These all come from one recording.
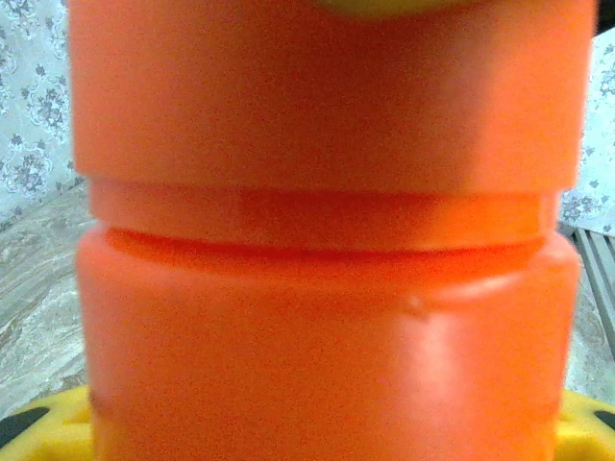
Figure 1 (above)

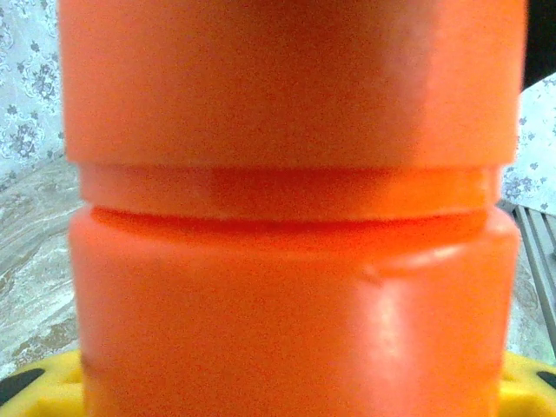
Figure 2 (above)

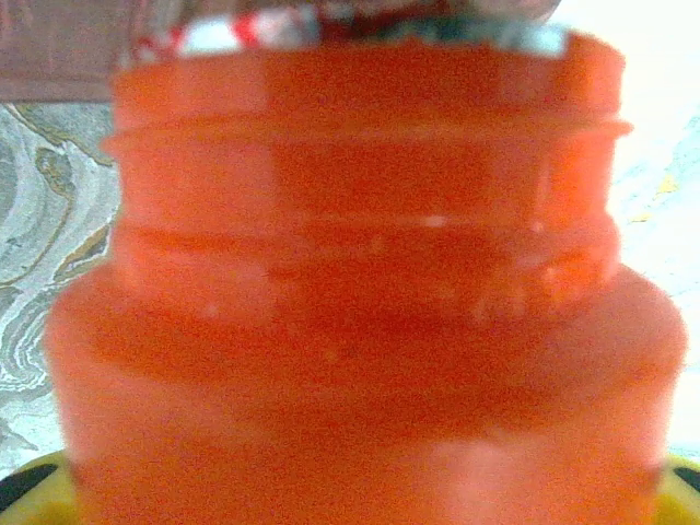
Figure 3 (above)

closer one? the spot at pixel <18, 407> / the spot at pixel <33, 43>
the spot at pixel <33, 43>

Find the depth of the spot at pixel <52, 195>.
8.6 centimetres

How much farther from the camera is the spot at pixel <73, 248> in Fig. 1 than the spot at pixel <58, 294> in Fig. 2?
8.6 centimetres

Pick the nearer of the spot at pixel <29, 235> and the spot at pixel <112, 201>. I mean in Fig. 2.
the spot at pixel <112, 201>

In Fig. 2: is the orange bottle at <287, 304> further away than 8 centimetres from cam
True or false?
false

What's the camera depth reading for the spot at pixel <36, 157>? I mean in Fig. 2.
49.2 centimetres

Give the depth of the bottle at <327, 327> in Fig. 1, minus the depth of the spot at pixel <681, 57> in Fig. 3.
-2.4 centimetres

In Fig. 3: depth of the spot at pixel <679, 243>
9.4 centimetres

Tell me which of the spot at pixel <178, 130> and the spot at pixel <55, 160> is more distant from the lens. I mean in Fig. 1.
the spot at pixel <55, 160>

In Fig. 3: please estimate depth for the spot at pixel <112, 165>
8.2 centimetres

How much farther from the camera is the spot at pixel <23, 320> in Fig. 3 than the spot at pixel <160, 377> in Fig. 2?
5.7 centimetres

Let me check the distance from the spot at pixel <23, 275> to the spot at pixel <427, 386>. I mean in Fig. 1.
47.4 centimetres

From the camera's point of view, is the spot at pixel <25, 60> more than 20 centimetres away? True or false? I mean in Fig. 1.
true

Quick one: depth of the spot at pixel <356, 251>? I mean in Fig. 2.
4.4 centimetres

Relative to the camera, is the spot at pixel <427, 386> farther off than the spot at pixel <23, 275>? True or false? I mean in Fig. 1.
false

